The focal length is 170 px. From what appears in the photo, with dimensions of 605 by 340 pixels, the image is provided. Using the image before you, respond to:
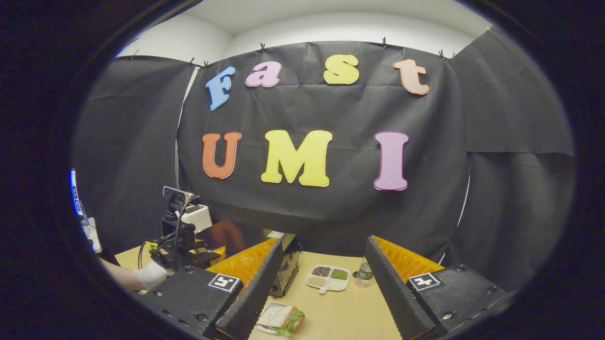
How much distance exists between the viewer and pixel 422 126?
0.610 meters

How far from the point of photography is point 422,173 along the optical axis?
63.5 centimetres

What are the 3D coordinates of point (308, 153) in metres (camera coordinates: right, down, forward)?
(0.027, -0.086, 0.790)

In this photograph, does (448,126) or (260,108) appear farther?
(260,108)

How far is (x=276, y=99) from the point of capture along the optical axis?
831 millimetres

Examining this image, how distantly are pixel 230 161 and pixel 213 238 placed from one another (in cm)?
52.7

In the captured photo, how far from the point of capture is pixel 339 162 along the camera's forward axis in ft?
2.454

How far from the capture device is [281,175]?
0.825 m

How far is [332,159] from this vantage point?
0.758 metres

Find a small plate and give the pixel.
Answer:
(267, 329)

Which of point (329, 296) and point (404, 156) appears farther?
point (404, 156)

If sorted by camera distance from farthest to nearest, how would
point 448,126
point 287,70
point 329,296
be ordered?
1. point 287,70
2. point 448,126
3. point 329,296

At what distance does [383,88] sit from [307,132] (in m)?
0.461

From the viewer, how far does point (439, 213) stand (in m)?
0.606

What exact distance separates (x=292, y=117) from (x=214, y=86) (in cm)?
69.2

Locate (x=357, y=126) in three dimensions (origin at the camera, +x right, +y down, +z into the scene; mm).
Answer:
(251, -230, 723)

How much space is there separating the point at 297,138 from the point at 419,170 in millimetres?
612

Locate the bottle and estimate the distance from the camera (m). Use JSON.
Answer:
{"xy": [365, 272], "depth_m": 0.444}

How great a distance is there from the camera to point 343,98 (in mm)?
736
